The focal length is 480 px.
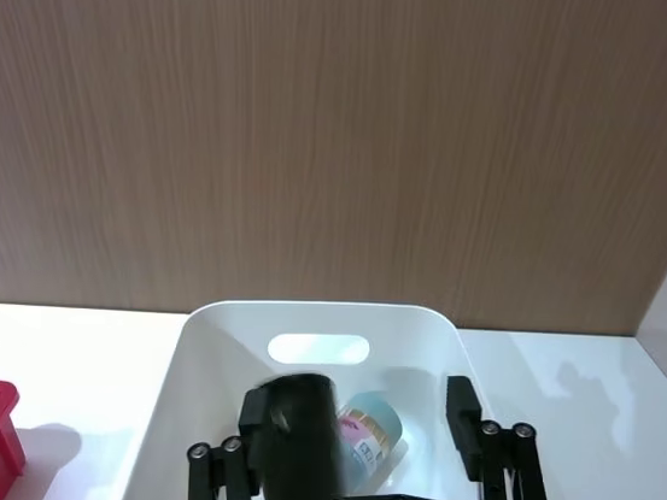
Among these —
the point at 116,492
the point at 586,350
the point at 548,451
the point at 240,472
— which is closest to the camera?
the point at 240,472

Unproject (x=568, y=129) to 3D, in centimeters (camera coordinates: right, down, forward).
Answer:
(20.5, -10.5, 40.6)

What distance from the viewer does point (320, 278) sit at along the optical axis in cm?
49.6

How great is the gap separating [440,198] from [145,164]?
0.272m

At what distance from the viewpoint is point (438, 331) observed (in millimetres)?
362

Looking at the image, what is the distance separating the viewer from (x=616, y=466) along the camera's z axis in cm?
39.2

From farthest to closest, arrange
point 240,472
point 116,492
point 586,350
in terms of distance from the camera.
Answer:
point 586,350 > point 116,492 > point 240,472

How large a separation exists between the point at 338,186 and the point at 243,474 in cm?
32.9

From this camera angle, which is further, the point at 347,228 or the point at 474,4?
the point at 347,228

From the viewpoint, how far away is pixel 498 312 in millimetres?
518

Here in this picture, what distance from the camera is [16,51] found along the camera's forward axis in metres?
0.381

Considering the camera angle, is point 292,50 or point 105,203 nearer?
point 292,50

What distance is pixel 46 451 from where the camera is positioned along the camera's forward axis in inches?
14.67

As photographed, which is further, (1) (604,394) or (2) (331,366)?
(1) (604,394)

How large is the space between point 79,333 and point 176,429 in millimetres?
253

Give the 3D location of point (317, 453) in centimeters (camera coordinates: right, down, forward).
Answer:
(-0.5, 6.5, 15.1)

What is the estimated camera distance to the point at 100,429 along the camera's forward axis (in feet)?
1.288

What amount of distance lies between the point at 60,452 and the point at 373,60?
395 mm

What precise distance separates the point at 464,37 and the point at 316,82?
122 mm

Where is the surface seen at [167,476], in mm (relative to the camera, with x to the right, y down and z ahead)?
(-95, 129, 271)

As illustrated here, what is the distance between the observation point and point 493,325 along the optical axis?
0.530 m

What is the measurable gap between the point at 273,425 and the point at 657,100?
420mm

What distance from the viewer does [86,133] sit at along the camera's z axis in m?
0.416
